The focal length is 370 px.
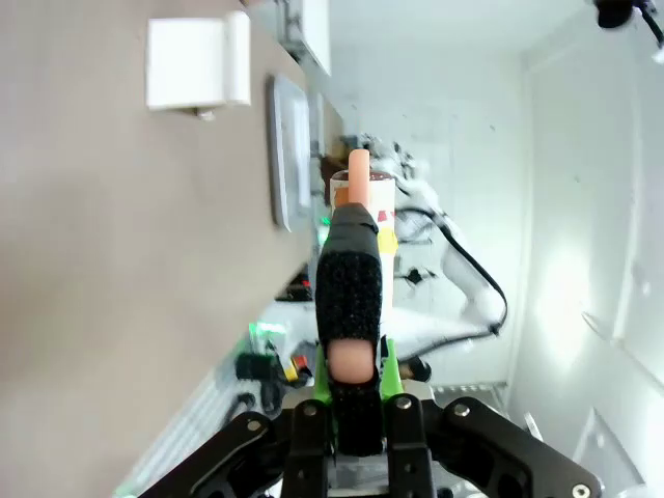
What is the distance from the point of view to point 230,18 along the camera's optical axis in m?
0.334

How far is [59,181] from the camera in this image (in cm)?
22.4

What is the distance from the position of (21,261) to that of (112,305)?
0.112m

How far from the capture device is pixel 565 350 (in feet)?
8.839

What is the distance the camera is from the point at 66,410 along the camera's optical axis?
0.225m

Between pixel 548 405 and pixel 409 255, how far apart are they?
195.6cm

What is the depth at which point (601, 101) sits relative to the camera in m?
2.001

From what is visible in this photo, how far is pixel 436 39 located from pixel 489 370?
3.563m

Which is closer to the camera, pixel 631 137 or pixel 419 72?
pixel 631 137

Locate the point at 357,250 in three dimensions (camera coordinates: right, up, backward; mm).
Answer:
(5, 5, -100)

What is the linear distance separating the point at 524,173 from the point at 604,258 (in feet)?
4.847

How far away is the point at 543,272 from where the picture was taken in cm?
318.9

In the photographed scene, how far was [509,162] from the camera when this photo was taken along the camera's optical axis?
3.366 m

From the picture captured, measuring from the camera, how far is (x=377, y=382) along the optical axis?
0.111m

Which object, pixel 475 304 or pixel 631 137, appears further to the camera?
pixel 631 137

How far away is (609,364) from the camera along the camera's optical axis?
2047 mm

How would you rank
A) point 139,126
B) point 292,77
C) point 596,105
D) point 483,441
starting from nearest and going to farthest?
1. point 483,441
2. point 139,126
3. point 292,77
4. point 596,105

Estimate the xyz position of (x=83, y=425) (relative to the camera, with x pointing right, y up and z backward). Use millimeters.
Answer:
(-213, -131, -241)

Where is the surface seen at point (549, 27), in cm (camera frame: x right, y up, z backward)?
(176.6, 202.8, -232.3)

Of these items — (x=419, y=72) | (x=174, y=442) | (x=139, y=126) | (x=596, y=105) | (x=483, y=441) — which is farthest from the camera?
(x=419, y=72)

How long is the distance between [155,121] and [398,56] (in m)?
3.566

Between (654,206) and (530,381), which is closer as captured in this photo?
(654,206)

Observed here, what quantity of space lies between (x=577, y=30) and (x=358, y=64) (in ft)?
6.893
